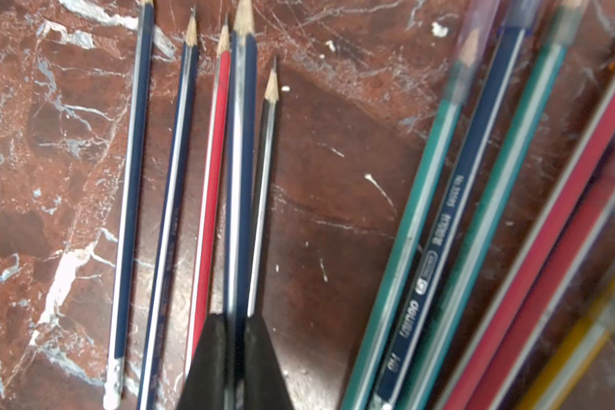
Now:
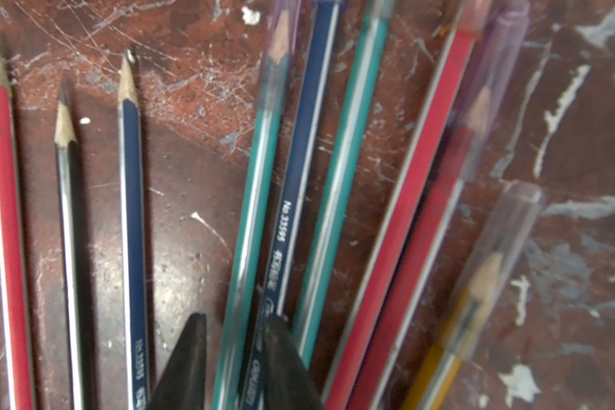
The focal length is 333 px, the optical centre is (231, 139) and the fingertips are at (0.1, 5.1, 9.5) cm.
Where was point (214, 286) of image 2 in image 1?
[377, 237]
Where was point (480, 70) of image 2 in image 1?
out of view
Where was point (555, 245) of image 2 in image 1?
out of view
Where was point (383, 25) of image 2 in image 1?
[563, 51]
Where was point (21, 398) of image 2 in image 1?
[199, 295]
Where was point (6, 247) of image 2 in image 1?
[210, 172]
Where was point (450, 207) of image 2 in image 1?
[610, 204]
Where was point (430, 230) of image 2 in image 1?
[589, 221]
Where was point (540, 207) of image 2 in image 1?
out of view
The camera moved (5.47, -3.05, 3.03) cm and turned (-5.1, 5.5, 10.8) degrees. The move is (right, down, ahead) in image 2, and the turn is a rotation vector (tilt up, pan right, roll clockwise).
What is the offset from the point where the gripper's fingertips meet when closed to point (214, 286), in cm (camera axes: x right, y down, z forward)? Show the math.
In image 1: (377, 237)
Lens distortion: small
With the camera's turn undone = (377, 237) rotated by (5.1, -5.5, -10.8) degrees = (350, 178)
Shift in x = 350 - 214 = 136 px
Pixels from centre = 350 - 231 = 119 px
Depth = (focal length · move right - pixels from centre · move ahead) / shift = (333 · 5.47 - 119 · 3.03) / 136 = (1821.51 - 360.57) / 136 = 1460.94 / 136 = 10.7 cm
Right of the camera ≈ -0.5 cm
Down from the camera ≈ 4.4 cm
Offset = (right, down, depth) - fingertips = (-0.5, 4.4, 10.7) - (0.1, 5.1, 9.5) = (-0.6, -0.7, 1.2) cm
Between the fingers? maybe
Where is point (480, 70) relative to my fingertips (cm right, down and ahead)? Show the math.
In image 1: out of view, so can't triangulate
Estimated depth ≈ 9.1 cm
Right of the camera = (x - centre x) · depth / focal length = (480 - 231) · 9.1 / 333 = 6.8 cm
Down from the camera = (y - centre y) · depth / focal length = (70 - 139) · 9.1 / 333 = -1.9 cm
Offset = (right, down, depth) - fingertips = (6.8, -1.9, 9.1) - (0.1, 5.1, 9.5) = (6.7, -7.0, -0.4) cm
Between the fingers? no
